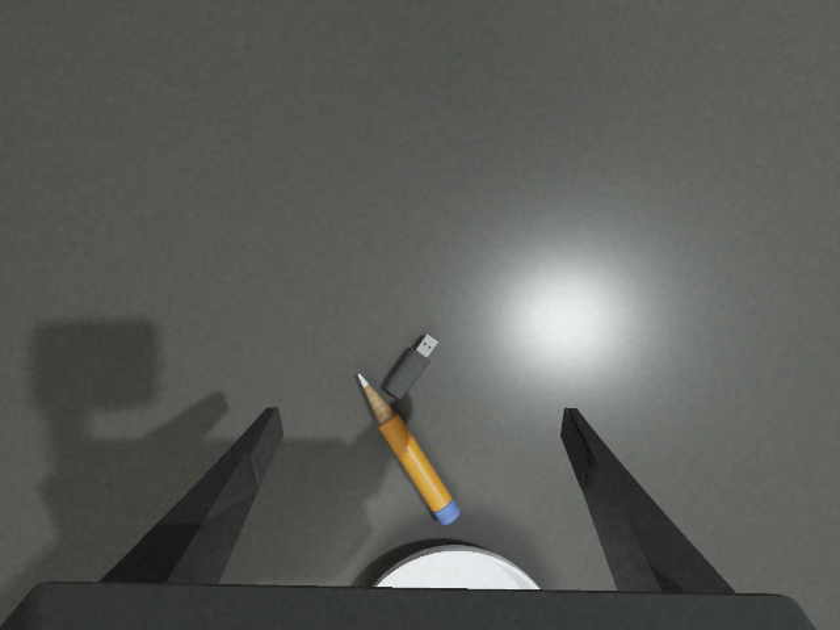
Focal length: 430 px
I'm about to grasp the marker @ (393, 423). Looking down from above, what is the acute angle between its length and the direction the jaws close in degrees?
Around 57°

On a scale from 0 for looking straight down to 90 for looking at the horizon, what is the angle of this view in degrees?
Around 3°

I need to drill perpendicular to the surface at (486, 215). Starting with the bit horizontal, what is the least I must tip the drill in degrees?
Around 90°

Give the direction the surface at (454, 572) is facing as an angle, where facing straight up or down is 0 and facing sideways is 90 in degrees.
Around 0°

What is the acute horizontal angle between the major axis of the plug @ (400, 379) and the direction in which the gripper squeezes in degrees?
Around 54°

